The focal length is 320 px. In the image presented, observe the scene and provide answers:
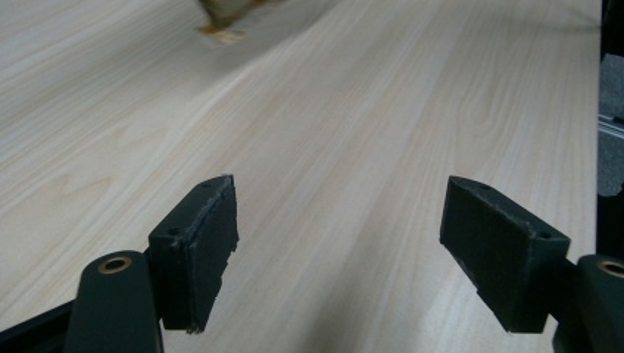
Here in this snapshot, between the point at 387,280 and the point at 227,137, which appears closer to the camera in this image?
the point at 387,280

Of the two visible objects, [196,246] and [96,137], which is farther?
[96,137]

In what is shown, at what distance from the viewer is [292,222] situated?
6.33 inches

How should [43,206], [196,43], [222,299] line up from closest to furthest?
[222,299] → [43,206] → [196,43]

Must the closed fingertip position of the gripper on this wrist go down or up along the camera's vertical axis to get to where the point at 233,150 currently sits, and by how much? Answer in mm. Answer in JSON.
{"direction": "up", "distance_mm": 23}

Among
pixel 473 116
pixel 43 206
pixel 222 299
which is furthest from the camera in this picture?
pixel 473 116

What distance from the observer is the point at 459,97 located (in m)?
0.217

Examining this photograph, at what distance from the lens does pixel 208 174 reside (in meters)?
0.176

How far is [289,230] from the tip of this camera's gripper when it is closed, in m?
0.053

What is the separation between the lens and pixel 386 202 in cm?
17.0

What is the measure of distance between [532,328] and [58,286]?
0.176 metres

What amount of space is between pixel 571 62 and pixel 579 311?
0.261m

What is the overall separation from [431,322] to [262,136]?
0.132 metres

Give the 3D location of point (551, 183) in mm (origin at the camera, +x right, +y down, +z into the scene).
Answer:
(136, 4, 180)

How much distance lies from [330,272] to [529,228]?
93mm

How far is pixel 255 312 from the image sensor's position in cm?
13.7

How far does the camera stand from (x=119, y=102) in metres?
0.204

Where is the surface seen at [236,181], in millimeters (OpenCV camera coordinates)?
(-41, 3, 174)

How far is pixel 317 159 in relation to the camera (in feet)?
0.603

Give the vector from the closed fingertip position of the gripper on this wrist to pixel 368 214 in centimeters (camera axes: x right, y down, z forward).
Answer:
(2.0, 1.2, 5.2)

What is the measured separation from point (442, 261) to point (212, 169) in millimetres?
128

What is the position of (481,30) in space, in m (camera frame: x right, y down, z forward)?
(0.142, -0.123, 0.266)

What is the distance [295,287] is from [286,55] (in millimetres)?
169

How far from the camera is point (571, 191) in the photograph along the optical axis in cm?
17.7

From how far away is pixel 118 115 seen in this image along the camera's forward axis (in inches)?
7.79

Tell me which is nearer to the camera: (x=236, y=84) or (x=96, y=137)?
(x=96, y=137)

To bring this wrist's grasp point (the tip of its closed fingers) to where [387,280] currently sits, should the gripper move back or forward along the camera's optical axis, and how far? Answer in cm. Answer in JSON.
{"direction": "forward", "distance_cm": 3.3}
